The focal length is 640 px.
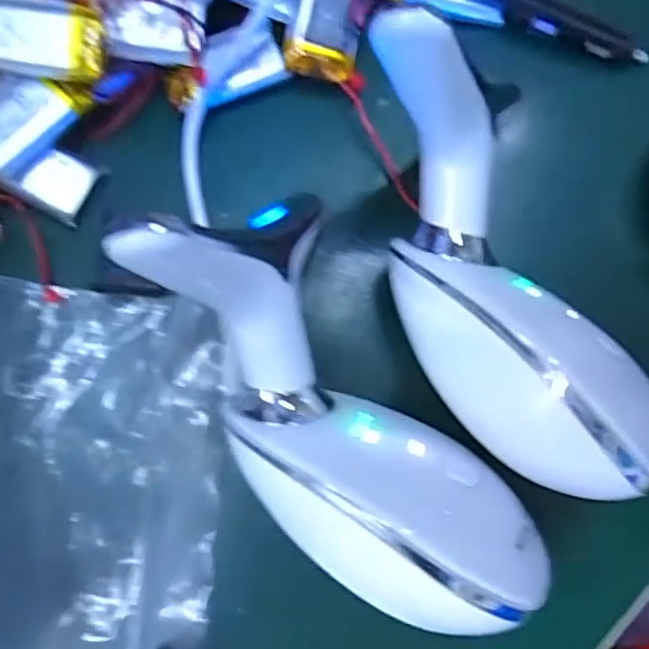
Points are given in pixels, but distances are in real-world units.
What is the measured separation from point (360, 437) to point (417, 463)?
0.57 inches

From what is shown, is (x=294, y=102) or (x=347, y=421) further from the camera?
(x=294, y=102)

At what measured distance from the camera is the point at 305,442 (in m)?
0.15

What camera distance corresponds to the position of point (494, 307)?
0.15m

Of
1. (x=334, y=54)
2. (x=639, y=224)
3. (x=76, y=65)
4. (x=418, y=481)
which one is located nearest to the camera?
(x=418, y=481)

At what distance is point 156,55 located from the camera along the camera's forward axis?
0.19 meters

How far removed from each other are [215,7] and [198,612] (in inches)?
6.88

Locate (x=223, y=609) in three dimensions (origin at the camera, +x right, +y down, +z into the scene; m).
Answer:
(-0.028, 0.078, 0.174)

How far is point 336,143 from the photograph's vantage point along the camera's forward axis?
21.2cm

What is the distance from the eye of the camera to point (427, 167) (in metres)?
0.16

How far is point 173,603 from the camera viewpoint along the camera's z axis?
17.3 centimetres

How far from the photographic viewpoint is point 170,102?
19.7 centimetres

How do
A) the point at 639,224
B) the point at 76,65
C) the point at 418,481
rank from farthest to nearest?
the point at 639,224 → the point at 76,65 → the point at 418,481

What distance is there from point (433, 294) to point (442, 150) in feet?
0.12

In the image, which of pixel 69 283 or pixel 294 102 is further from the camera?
pixel 294 102

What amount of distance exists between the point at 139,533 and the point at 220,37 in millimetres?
151

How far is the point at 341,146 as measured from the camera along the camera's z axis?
0.21 metres

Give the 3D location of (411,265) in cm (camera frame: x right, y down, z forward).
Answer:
(2.2, -1.5, 16.4)

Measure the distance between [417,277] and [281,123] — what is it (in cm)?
8.1

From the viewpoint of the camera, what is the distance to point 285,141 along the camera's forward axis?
0.692ft

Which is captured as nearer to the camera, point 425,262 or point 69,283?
point 425,262

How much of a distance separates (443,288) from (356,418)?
38 mm

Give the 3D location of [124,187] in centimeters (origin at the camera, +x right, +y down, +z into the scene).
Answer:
(-6.1, -4.1, 19.2)
